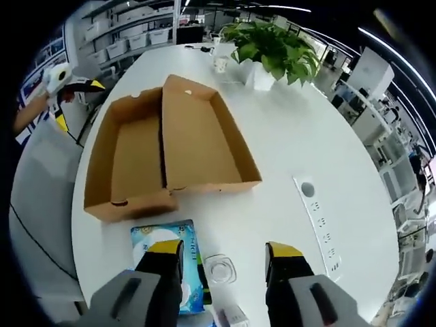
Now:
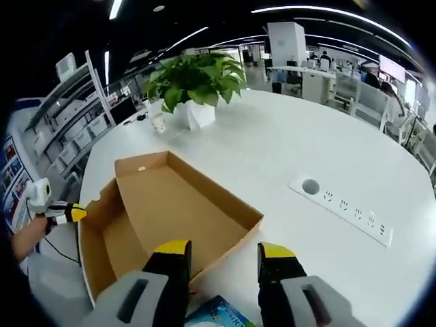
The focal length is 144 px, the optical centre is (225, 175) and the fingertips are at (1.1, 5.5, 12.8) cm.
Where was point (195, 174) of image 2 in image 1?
[229, 121]
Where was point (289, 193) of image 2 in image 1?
[290, 182]
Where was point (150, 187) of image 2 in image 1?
[188, 109]
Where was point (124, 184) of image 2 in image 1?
[168, 96]
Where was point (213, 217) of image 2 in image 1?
[225, 159]
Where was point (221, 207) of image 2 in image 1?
[234, 155]
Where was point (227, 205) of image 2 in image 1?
[239, 156]
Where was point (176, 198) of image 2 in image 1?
[205, 129]
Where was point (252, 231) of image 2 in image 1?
[245, 184]
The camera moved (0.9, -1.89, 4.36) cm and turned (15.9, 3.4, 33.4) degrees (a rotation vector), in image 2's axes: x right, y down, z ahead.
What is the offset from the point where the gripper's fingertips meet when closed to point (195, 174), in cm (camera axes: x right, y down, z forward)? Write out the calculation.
Same point in image 1: (229, 121)
Lens distortion: small
Corrected for the turn = (229, 121) rotated by (-15.9, -3.4, -33.4) degrees = (203, 170)
Shift in x = 203 − 195 = 8 px, too small to triangulate
Estimated depth ≈ 29.7 cm
Right of the camera ≈ -6.3 cm
Down from the camera ≈ -0.4 cm
Offset = (right, down, depth) − fingertips = (-6.3, -0.4, 29.7) − (1.1, 5.5, 12.8) = (-7.4, -5.9, 16.9) cm
Between the fingers? no
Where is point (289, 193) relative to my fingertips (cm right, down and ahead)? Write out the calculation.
Same point in image 1: (290, 182)
Lens distortion: small
Corrected for the turn = (290, 182) rotated by (-15.9, -3.4, -33.4) degrees = (286, 185)
Shift in y = 185 − 193 = -8 px, too small to triangulate
Estimated depth ≈ 27.1 cm
Right of the camera ≈ 13.1 cm
Down from the camera ≈ 3.5 cm
Offset = (right, down, depth) − fingertips = (13.1, 3.5, 27.1) − (1.1, 5.5, 12.8) = (12.0, -2.0, 14.3) cm
Between the fingers? no
